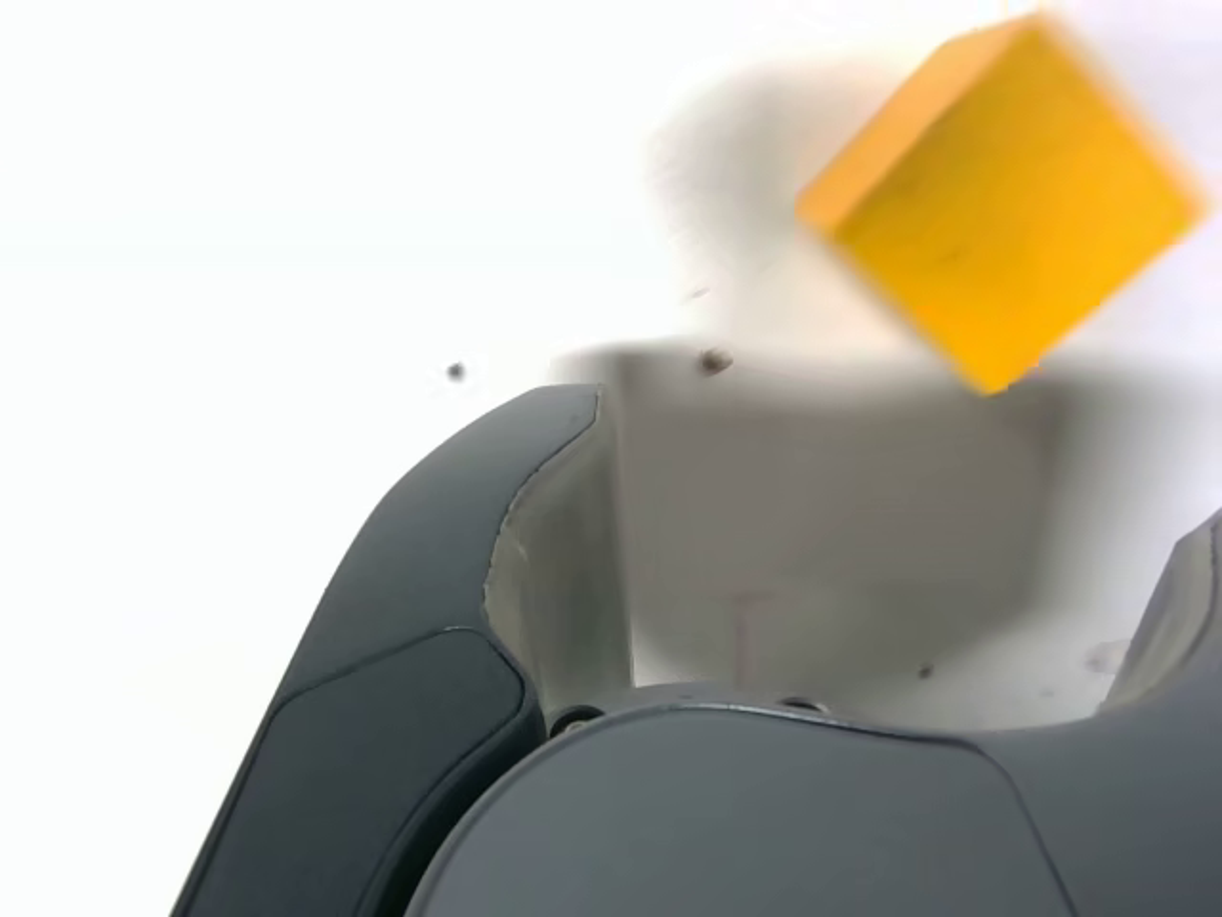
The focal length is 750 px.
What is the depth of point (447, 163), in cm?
15.2
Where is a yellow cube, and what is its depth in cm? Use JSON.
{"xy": [1003, 191], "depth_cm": 11.1}
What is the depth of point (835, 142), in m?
0.145
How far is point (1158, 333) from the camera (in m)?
0.154
